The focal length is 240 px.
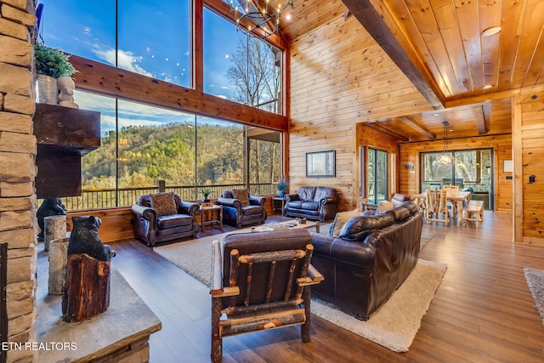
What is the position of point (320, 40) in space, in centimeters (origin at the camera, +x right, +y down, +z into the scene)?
(147, -424, 716)

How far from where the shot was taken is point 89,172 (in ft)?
16.6

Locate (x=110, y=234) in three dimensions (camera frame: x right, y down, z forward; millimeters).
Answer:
(-3069, 1004, 4543)

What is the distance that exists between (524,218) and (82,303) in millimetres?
6415

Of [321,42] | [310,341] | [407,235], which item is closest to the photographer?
[310,341]

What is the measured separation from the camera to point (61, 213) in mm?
3000

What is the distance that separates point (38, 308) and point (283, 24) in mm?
8624

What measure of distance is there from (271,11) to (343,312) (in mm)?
8307

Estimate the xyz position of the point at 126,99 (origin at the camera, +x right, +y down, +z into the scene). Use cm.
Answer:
(-289, -162, 473)

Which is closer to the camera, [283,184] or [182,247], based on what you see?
[182,247]

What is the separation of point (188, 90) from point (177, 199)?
2529 mm

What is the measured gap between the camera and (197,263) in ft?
10.9

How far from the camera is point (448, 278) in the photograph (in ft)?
9.46

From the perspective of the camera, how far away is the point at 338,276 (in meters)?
2.12

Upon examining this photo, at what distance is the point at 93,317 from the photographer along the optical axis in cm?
157

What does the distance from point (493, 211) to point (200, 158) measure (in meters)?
9.90

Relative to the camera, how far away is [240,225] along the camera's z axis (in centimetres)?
552

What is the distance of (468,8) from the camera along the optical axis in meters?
2.24

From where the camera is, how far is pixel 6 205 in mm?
1066

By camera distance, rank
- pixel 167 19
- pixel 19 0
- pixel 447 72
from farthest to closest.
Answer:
pixel 167 19
pixel 447 72
pixel 19 0

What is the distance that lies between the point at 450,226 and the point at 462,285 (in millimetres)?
3637

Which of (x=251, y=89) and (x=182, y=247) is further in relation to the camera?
(x=251, y=89)

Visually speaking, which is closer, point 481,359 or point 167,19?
point 481,359
